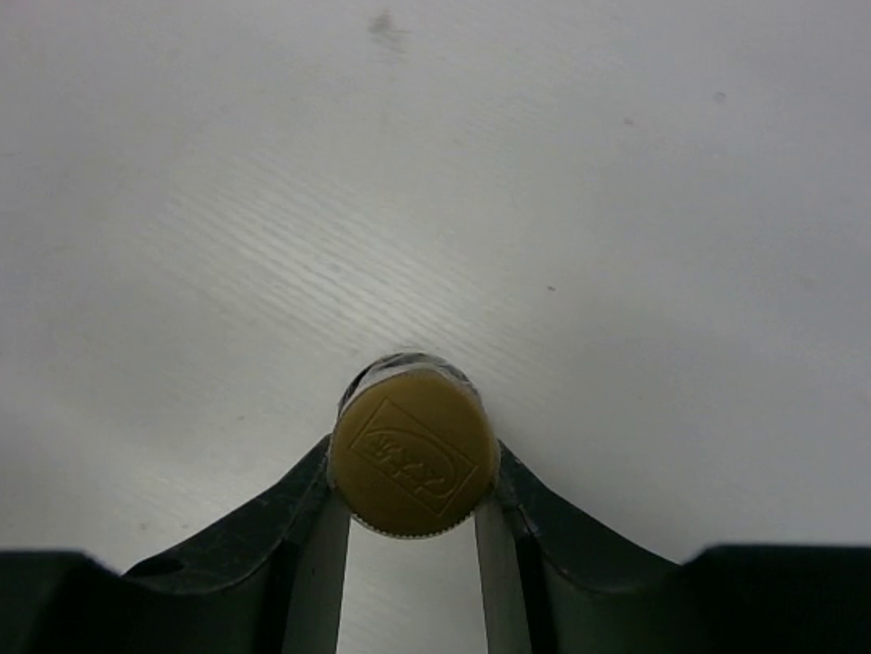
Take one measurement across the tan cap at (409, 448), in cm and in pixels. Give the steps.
Real size ~ 2.8 cm
Edge pixels: (340, 497), (478, 400)
Apparent size = sqrt((478 - 340)**2 + (497 - 400)**2) = 169 px
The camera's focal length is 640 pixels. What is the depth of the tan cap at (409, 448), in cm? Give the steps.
Distance = focal length * real size / apparent size = 640 * 2.8 / 169 = 10.6 cm
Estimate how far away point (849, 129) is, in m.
0.26
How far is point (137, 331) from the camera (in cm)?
26.0
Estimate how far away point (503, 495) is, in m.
0.10
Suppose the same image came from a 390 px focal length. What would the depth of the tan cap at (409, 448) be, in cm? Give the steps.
Distance = focal length * real size / apparent size = 390 * 2.8 / 169 = 6.5 cm
